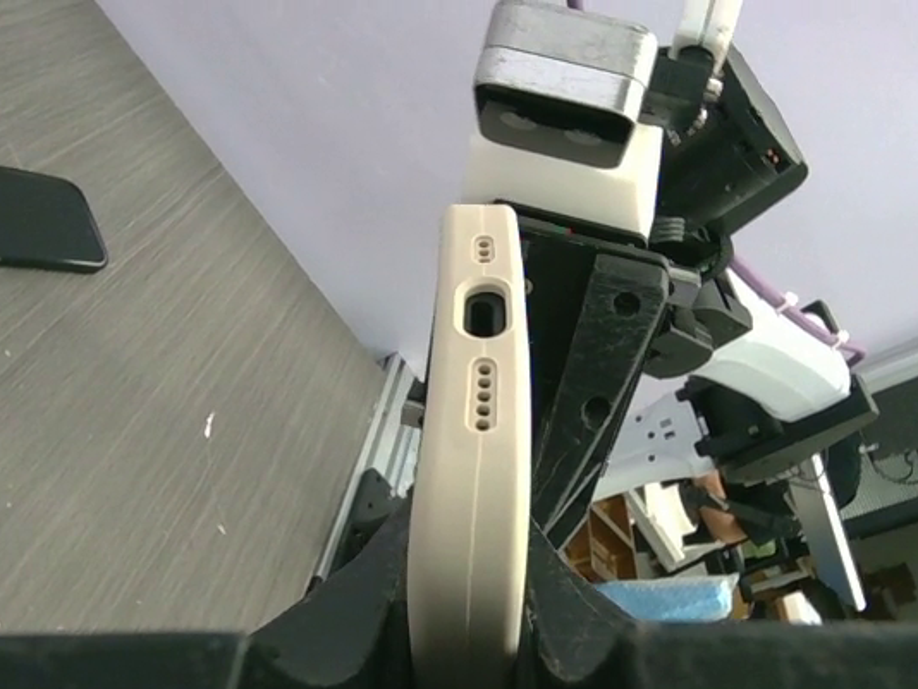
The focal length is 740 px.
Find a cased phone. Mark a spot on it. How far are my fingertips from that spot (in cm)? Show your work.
Where the fingertips would meet: pixel (456, 505), depth ≈ 14.9 cm
Cased phone: pixel (470, 499), depth ≈ 8.5 cm
Forward = object depth - fingertip depth = 8.5 - 14.9 = -6.4 cm
Right of the fingertips ≈ 0.3 cm
Down from the fingertips ≈ -0.9 cm
Distance = √(forward² + right² + down²) = √((-6.4)² + 0.3² + (-0.9)²) = 6.5 cm
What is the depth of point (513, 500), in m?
0.085
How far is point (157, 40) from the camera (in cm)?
73.4
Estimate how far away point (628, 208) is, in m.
0.220
